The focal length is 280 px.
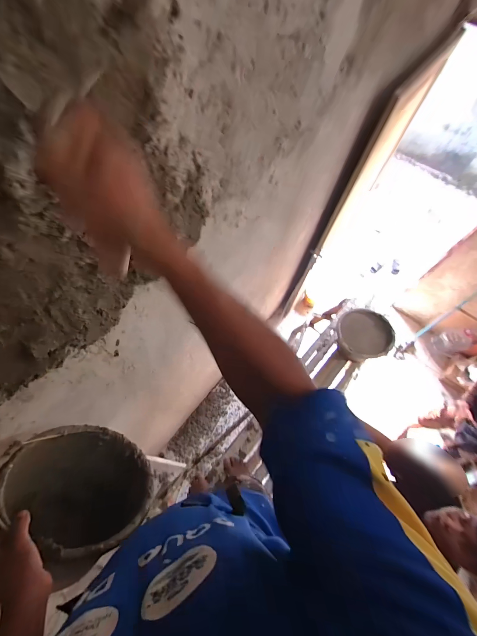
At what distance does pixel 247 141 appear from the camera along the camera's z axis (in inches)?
25.34

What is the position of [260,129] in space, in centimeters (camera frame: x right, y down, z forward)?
(5.1, -43.5, 65.3)

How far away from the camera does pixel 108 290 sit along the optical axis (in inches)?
22.53

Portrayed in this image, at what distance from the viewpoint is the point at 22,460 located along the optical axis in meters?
0.54

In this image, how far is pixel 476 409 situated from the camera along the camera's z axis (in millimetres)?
1357

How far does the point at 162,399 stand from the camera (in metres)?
1.42

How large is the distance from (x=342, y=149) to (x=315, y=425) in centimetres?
129.9

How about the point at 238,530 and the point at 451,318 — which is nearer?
the point at 238,530

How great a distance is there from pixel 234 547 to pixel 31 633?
33.0 centimetres

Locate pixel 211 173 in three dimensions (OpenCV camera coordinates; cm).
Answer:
(-5.9, -31.3, 61.1)

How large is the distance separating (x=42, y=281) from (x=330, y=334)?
4.461ft

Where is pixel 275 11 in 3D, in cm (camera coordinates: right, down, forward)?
(6.4, -52.4, 48.3)

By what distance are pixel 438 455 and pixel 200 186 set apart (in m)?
1.91

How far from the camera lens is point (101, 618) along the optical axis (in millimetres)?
239

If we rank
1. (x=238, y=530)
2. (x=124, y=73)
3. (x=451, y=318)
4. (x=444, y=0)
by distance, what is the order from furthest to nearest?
(x=451, y=318) → (x=444, y=0) → (x=124, y=73) → (x=238, y=530)

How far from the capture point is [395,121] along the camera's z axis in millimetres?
1508

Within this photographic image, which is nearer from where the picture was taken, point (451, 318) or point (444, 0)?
point (444, 0)

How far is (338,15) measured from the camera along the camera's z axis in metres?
0.61

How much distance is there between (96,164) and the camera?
0.23 meters

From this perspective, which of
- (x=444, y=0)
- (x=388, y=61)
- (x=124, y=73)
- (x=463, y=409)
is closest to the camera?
(x=124, y=73)

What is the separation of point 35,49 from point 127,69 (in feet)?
0.37

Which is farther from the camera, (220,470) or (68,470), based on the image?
(220,470)

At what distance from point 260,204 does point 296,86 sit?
302mm
